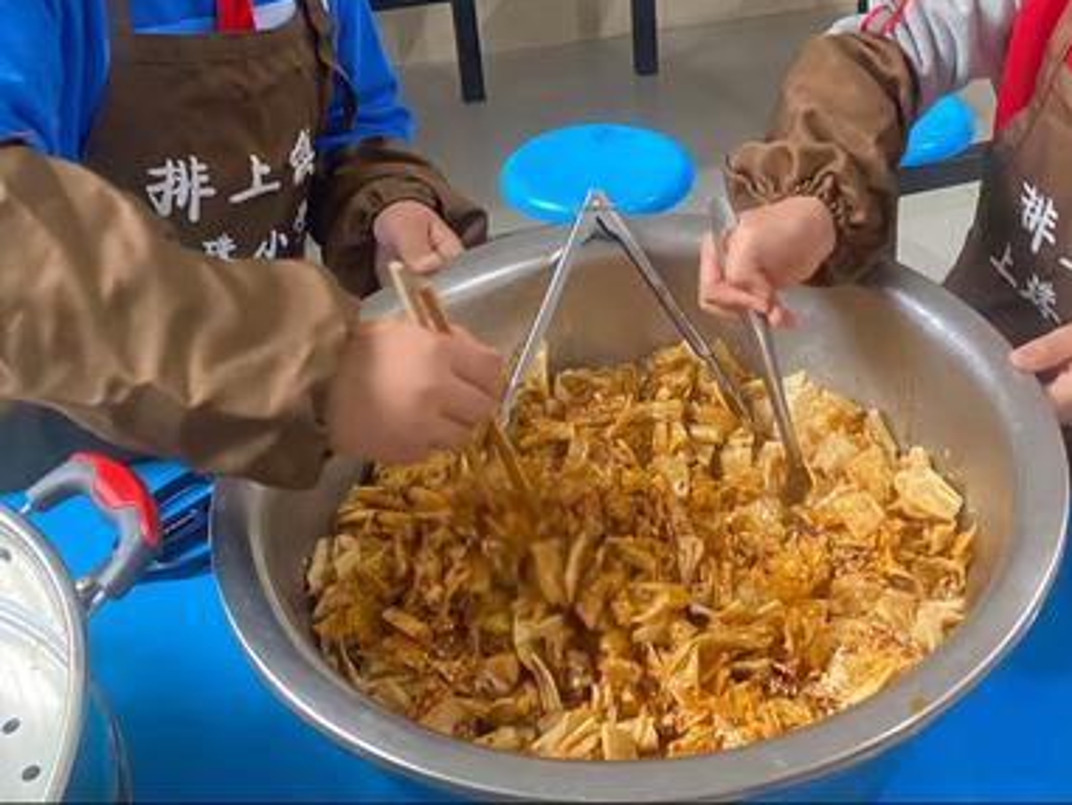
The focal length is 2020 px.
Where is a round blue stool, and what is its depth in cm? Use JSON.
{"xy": [595, 167], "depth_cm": 264.4}
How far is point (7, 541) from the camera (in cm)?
125.3
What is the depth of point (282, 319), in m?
1.311
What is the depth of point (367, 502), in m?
1.504
